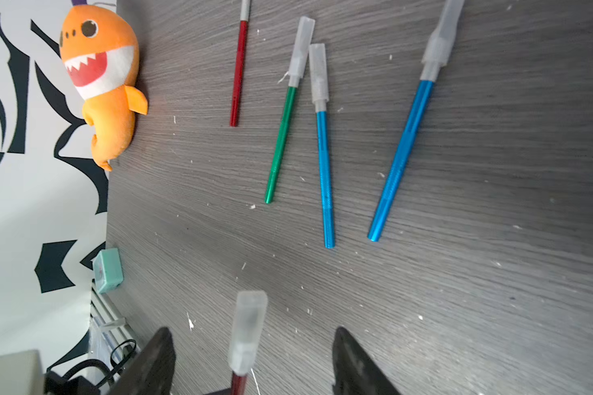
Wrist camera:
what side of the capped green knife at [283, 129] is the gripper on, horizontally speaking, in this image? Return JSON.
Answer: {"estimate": "left"}
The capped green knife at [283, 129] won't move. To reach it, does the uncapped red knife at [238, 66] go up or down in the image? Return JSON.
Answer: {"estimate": "down"}
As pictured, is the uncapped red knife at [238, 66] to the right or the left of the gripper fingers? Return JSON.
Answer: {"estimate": "left"}
